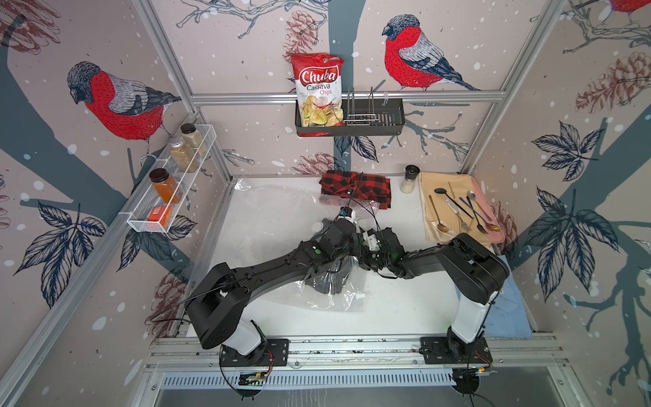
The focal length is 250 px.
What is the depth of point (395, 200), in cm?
113.4
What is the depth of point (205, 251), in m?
1.04
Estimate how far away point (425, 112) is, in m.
1.06
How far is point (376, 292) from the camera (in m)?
0.87
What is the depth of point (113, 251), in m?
0.59
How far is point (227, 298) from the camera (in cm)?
42.8
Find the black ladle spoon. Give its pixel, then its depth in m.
(440, 191), 1.160 m
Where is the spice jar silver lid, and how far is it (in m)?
(184, 156), 0.769 m
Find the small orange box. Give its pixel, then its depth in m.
(158, 213), 0.687 m
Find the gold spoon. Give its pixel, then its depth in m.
(441, 227), 1.018 m
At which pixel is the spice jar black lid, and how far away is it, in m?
(191, 136), 0.818 m
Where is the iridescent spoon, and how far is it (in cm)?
(490, 226), 101.9 cm
